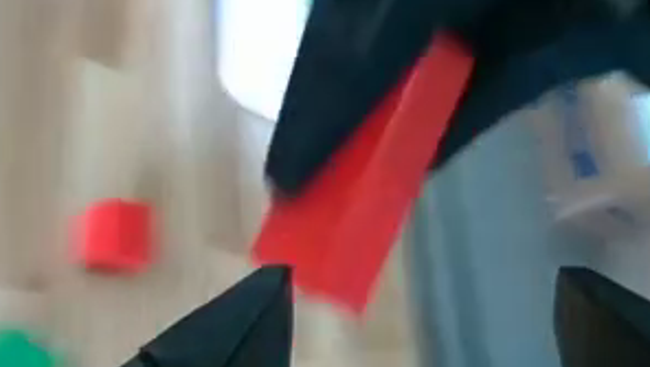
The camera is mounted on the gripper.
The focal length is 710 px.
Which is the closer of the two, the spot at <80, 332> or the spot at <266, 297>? The closer one is the spot at <266, 297>.
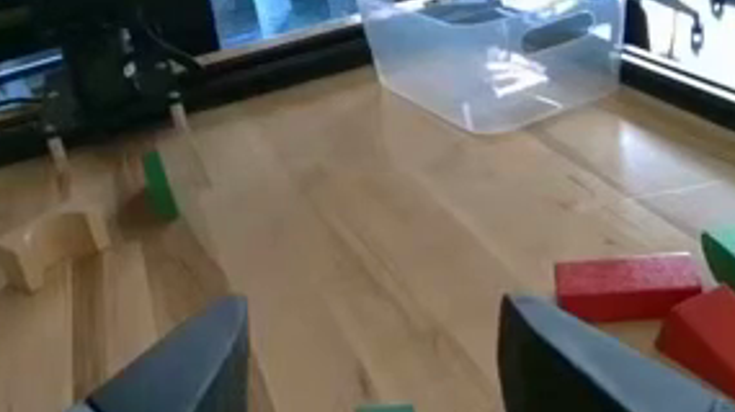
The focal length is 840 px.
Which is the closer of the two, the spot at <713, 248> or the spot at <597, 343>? The closer one is the spot at <597, 343>.
